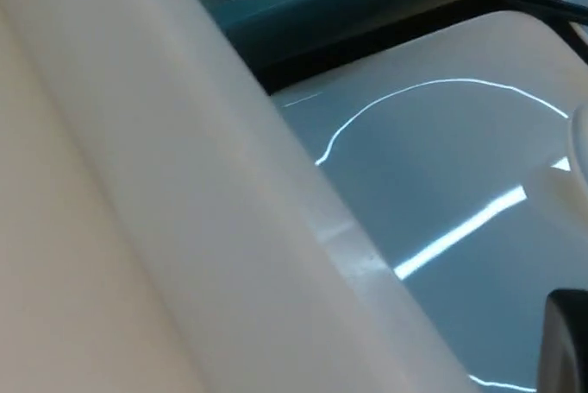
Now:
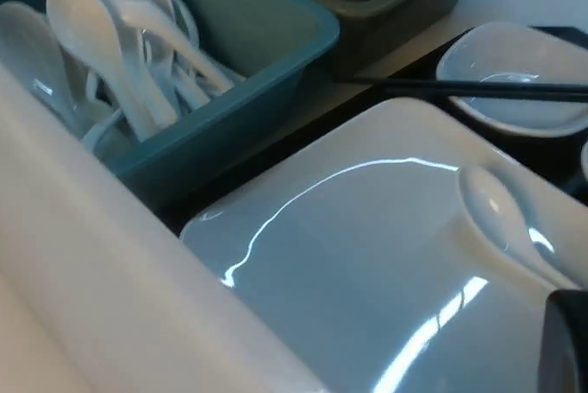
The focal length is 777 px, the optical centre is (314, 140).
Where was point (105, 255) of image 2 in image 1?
[202, 117]
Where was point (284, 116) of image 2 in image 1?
[384, 4]
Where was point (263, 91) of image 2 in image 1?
out of view
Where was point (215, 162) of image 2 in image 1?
[304, 39]
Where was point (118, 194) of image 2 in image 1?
[228, 50]
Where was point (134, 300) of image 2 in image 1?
[226, 176]
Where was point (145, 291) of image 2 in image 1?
[245, 170]
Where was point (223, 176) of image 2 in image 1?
[309, 56]
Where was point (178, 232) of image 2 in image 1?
hidden
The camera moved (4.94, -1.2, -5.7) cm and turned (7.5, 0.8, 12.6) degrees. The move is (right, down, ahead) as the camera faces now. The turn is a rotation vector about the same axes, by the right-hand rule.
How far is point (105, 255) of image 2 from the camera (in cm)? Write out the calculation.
In image 1: (202, 117)
Lens distortion: small
Without the rotation = (202, 117) rotated by (-7.5, -0.8, -12.6) degrees = (199, 245)
Shift in x = 199 - 105 = 94 px
Pixels from centre = 199 - 314 = -115 px
Depth = (focal length * move right - pixels from centre * move ahead) / shift = (777 * 4.94 - (-115) * (-5.7)) / 94 = (3838.38 - 655.5) / 94 = 3182.88 / 94 = 33.9 cm
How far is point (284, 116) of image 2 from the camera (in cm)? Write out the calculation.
In image 1: (384, 4)
Lens distortion: small
Without the rotation = (384, 4) rotated by (-7.5, -0.8, -12.6) degrees = (352, 96)
Shift in x = 352 - 284 = 68 px
Pixels from centre = 352 - 314 = 38 px
Depth = (focal length * move right - pixels from centre * move ahead) / shift = (777 * 4.94 - 38 * (-5.7)) / 68 = (3838.38 - (-216.6)) / 68 = 4054.98 / 68 = 59.6 cm
